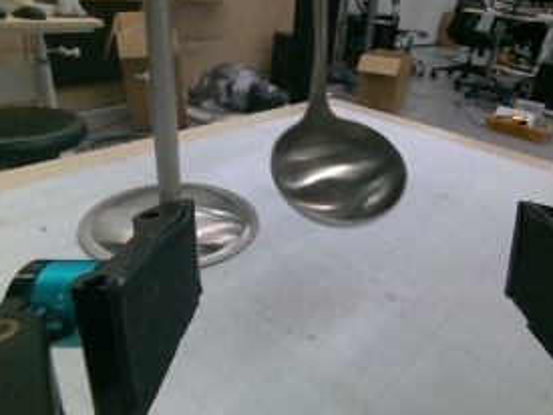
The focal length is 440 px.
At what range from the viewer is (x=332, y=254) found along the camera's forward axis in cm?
35.7

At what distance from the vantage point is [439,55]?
449.9 cm

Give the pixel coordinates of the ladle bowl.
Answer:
[338, 170]

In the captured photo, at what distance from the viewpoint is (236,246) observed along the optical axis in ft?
1.169

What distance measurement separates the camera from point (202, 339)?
271 millimetres

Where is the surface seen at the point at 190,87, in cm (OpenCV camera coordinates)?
(-54.8, -76.9, 283.8)

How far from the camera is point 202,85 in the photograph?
2.748 meters

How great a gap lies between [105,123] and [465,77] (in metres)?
3.171

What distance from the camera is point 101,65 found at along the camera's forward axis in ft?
7.592

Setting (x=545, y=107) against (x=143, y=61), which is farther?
(x=545, y=107)

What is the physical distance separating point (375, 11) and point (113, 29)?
2.213 metres

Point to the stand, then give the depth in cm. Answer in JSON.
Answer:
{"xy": [161, 93], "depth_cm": 32.8}

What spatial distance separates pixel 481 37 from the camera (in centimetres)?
380.8

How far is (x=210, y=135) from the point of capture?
1.926ft

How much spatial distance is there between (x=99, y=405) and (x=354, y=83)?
3.656 metres

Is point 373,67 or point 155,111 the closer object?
point 155,111

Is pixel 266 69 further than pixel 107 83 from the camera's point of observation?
Yes

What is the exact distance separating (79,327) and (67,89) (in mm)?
2485

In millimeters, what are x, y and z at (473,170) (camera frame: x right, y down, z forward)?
(251, -47, 535)
